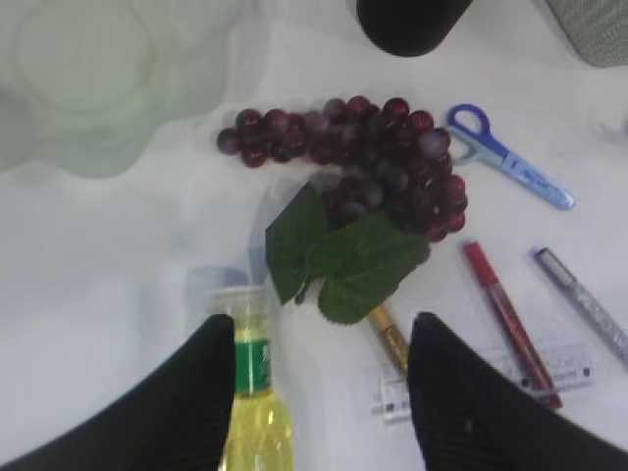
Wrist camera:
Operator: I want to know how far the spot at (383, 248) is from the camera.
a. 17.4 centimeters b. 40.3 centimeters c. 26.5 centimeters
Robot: c.
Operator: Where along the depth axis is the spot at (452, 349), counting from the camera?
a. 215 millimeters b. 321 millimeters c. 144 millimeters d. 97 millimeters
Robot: d.
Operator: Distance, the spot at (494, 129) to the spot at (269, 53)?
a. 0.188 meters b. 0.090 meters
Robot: a.
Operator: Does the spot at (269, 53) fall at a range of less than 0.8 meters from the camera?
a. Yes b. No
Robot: a.
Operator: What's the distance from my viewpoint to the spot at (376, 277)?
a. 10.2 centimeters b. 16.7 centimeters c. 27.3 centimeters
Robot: c.
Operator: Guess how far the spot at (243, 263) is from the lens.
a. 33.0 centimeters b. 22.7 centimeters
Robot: a.
